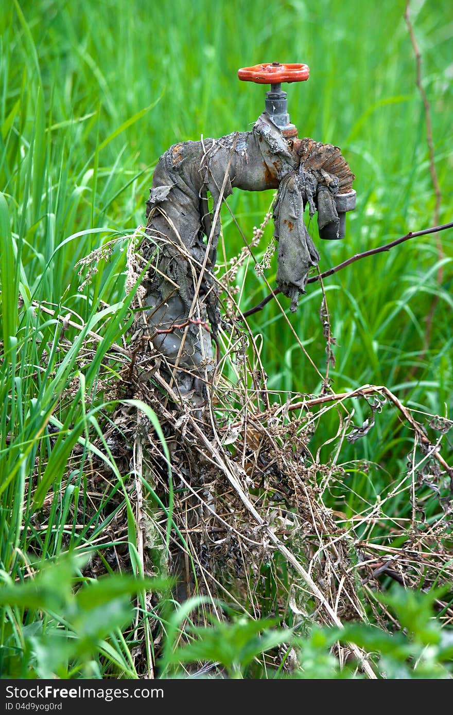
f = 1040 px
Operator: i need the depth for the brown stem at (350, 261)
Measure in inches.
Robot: 40.3 inches
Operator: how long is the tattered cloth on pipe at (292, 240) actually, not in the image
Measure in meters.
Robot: 0.124 meters
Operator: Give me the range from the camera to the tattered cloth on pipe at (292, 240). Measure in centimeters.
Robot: 95.6 centimeters
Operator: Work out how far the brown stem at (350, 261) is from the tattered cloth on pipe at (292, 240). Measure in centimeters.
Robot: 9.2 centimeters
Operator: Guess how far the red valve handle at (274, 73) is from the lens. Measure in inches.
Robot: 36.8 inches
